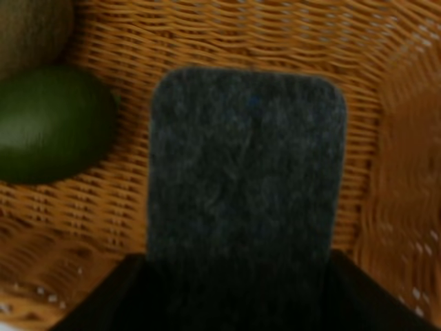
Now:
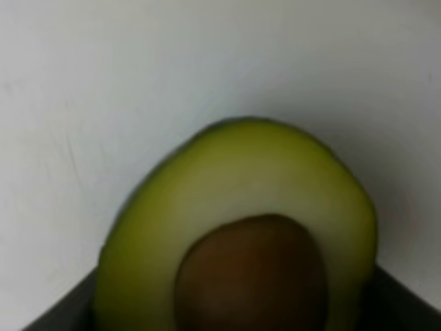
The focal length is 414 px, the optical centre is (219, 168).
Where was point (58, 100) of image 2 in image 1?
out of view
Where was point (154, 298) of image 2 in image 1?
out of view
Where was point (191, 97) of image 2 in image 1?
out of view
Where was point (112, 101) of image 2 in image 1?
out of view
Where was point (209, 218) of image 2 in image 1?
out of view
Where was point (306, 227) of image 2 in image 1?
out of view
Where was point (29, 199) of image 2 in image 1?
out of view
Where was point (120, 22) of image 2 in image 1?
out of view
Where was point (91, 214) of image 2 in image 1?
out of view
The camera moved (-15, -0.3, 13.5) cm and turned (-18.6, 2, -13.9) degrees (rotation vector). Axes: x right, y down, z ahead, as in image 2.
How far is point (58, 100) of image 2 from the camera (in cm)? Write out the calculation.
Match in image 1: out of view, so can't triangulate
Depth ≈ 12.3 cm
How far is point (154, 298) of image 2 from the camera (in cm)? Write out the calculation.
Match in image 1: out of view, so can't triangulate
Depth ≈ 8.5 cm
